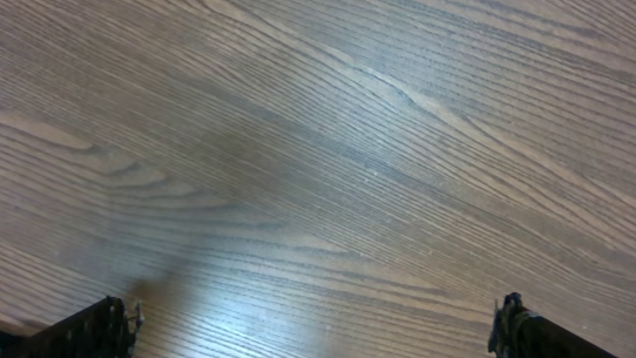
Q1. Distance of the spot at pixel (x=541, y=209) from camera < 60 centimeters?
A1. yes

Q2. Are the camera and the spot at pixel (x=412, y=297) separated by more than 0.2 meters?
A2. yes

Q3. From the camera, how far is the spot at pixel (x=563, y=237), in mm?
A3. 384 millimeters

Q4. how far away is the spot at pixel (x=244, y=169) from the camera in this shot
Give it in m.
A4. 0.350 meters

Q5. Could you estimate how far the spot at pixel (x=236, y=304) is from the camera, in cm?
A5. 37.1 centimeters

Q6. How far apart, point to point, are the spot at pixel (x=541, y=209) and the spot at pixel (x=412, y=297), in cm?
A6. 15.6 centimeters

